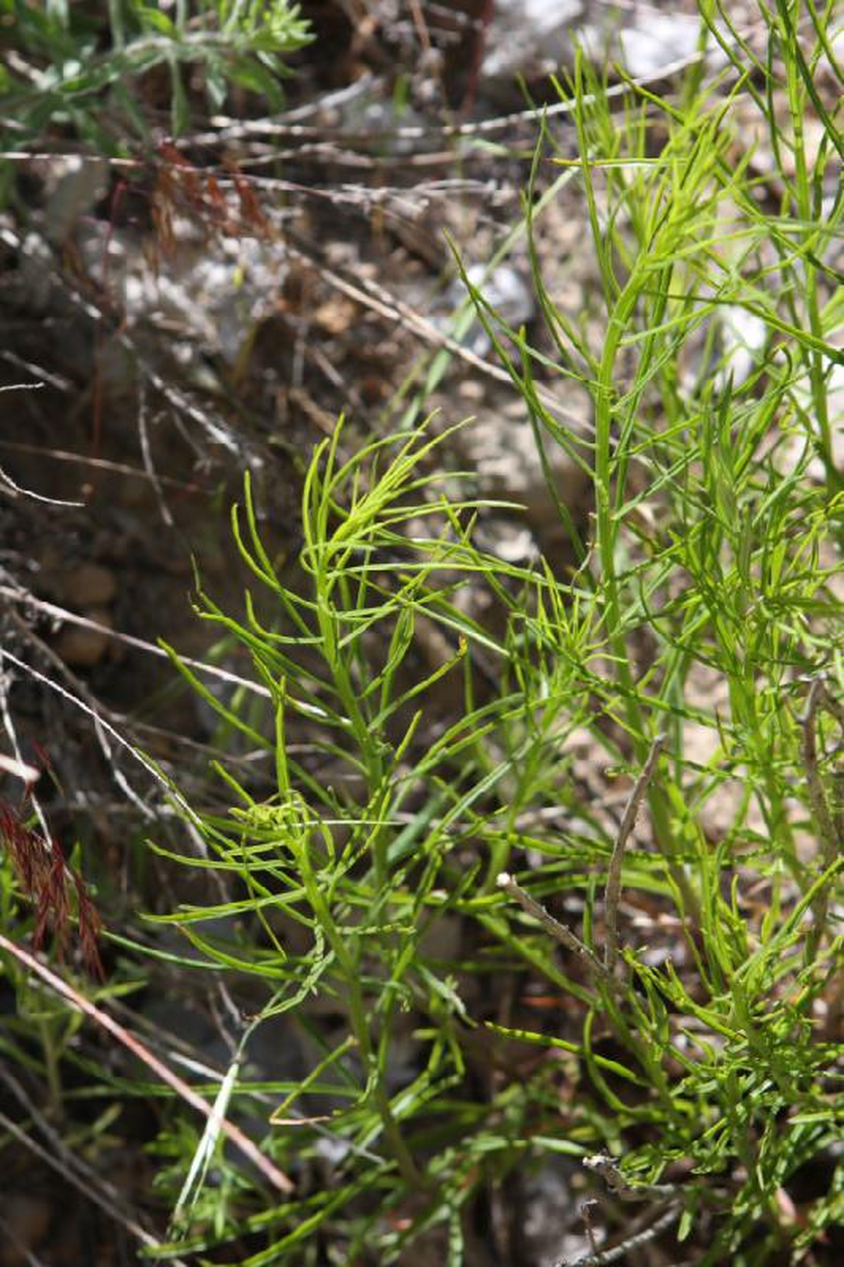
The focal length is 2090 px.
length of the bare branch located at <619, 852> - 3 inches
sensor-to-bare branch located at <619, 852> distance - 23 inches
